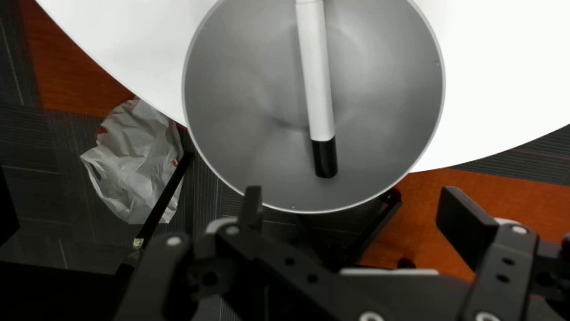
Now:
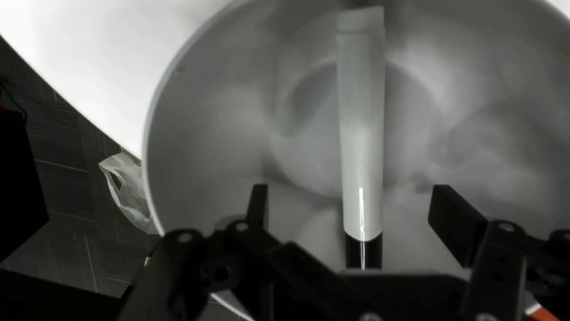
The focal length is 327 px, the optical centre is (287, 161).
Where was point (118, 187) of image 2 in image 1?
[99, 179]
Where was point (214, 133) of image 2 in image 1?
[222, 70]
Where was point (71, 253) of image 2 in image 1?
[44, 260]
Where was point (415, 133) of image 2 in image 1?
[348, 70]
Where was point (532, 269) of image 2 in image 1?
on the gripper
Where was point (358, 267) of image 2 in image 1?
[320, 162]
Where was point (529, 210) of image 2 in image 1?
[413, 104]
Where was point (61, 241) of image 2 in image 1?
[33, 249]
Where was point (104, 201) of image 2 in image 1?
[78, 202]
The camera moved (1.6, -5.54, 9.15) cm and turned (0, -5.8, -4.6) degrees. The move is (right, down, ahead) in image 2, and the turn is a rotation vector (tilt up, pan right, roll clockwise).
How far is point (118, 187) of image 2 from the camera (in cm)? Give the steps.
In image 1: (99, 179)
Lens distortion: small
Without the rotation = (99, 179) rotated by (0, 5.8, 4.6) degrees = (140, 165)
Shift in x = 140 - 118 = 22 px
Pixels from centre = 140 - 287 = -147 px
Depth = (focal length * move right - pixels from centre * move ahead) / shift = (327 * 1.6 - (-147) * 9.15) / 22 = (523.2 - (-1345.05)) / 22 = 1868.25 / 22 = 84.9 cm
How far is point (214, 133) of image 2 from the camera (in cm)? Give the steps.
In image 1: (222, 70)
Lens distortion: small
Without the rotation = (222, 70) rotated by (0, 5.8, 4.6) degrees = (263, 68)
Shift in y = 68 - 133 = -65 px
Pixels from centre = 68 - 161 = -93 px
Depth = (focal length * move down - pixels from centre * move ahead) / shift = (327 * (-5.54) - (-93) * 9.15) / (-65) = (-1811.58 - (-850.95)) / (-65) = -960.63 / (-65) = 14.8 cm
